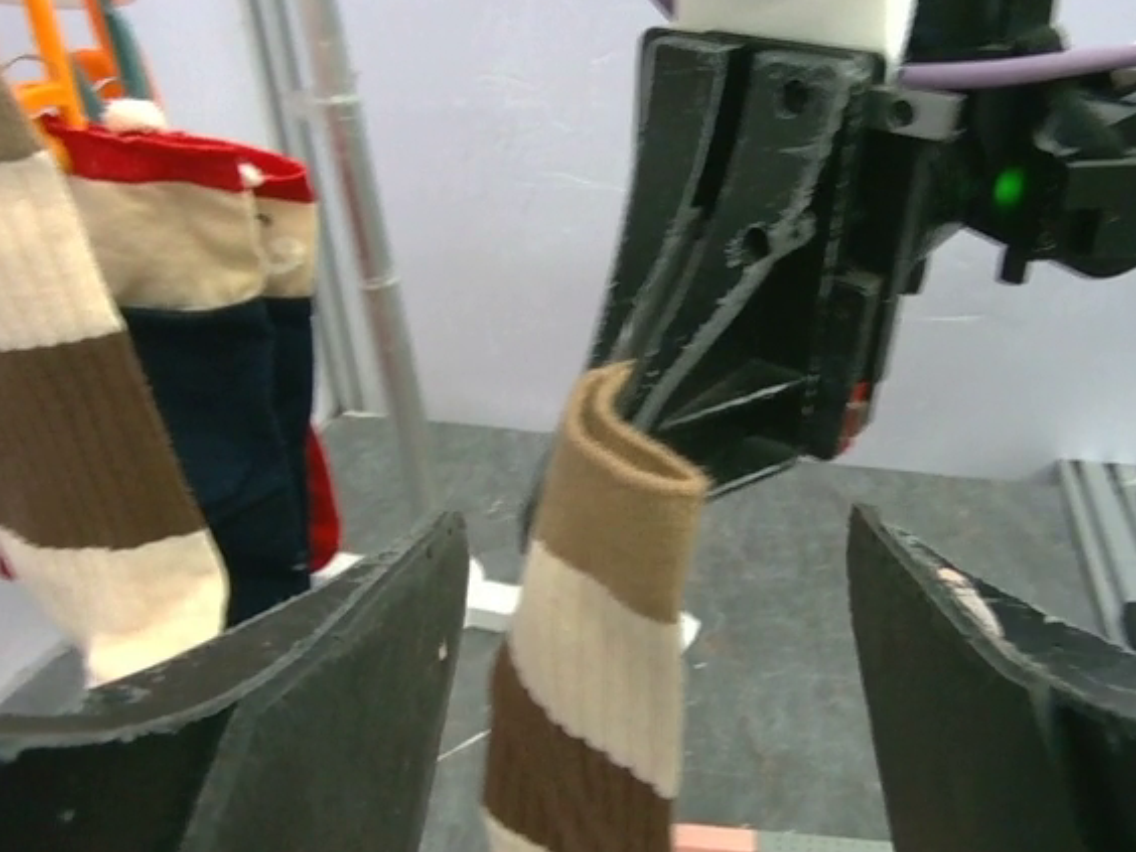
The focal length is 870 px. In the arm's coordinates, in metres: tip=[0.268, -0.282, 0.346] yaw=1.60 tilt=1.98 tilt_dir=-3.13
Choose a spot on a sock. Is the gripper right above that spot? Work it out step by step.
Sock: pixel (585, 746)
Going straight down, the gripper lands at: (660, 596)
Gap right in the image ≈ -0.018 m
Gap up in the image ≈ 0.001 m
Image right, in the arm's axes = (cos(yaw), sin(yaw)) = (cos(1.60), sin(1.60)) = (-0.029, 1.000)
Image up, in the arm's axes = (-sin(yaw), cos(yaw)) = (-1.000, -0.029)
Move = gap right × image right + gap up × image up = -0.018 × (-0.029, 1.000) + 0.001 × (-1.000, -0.029) = (0.000, -0.018) m
Goal = tip + move = (0.268, -0.282) + (0.000, -0.018) = (0.268, -0.300) m
Length of the move = √(0.000² + (-0.018)²) = 0.018 m
Lined up (within 0.02 m)? 0.018 < 0.02, so yes
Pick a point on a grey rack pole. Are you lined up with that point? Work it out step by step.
Grey rack pole: pixel (329, 51)
Going straight down, the gripper lands at: (660, 596)
Gap right in the image ≈ -0.164 m
Gap up in the image ≈ 0.346 m
Image right, in the arm's axes = (cos(yaw), sin(yaw)) = (cos(1.60), sin(1.60)) = (-0.029, 1.000)
Image up, in the arm's axes = (-sin(yaw), cos(yaw)) = (-1.000, -0.029)
Move = gap right × image right + gap up × image up = -0.164 × (-0.029, 1.000) + 0.346 × (-1.000, -0.029) = (-0.341, -0.174) m
Goal = tip + move = (0.268, -0.282) + (-0.341, -0.174) = (-0.073, -0.456) m
Length of the move = √((-0.341)² + (-0.174)²) = 0.383 m
Lined up (within 0.02 m)? 0.383 ≥ 0.02, so no
